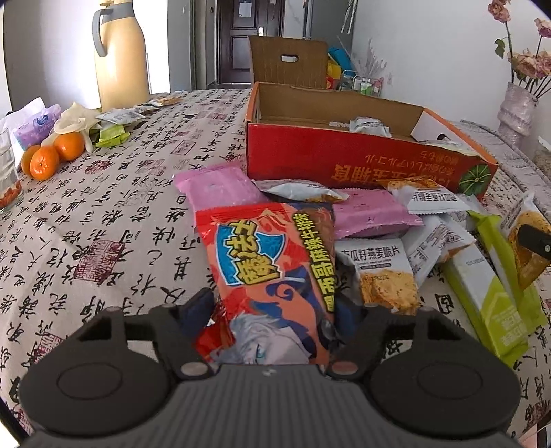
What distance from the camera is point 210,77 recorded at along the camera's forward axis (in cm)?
359.3

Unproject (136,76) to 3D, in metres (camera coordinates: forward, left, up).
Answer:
(0.486, 0.329, 0.379)

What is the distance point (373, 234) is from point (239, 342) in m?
0.132

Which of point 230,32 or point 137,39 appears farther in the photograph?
point 230,32

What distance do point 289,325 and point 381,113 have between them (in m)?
0.441

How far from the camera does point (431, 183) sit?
0.219 meters

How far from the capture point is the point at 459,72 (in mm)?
827

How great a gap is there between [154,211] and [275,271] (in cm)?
15.2

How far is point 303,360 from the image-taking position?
0.357 feet

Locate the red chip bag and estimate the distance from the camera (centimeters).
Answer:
(272, 269), 14.3 centimeters

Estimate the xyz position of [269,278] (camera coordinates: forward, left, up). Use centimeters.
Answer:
(13.9, 0.1, -2.6)

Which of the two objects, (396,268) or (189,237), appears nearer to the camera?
(396,268)

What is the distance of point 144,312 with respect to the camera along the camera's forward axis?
0.500ft

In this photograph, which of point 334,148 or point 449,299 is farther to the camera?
point 334,148

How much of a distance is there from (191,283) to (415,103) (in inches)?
67.42

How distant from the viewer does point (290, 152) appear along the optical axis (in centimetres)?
23.8

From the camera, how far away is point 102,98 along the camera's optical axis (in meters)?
0.484

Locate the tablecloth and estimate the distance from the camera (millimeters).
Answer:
[114, 221], 218 millimeters

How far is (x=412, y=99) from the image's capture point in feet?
4.387
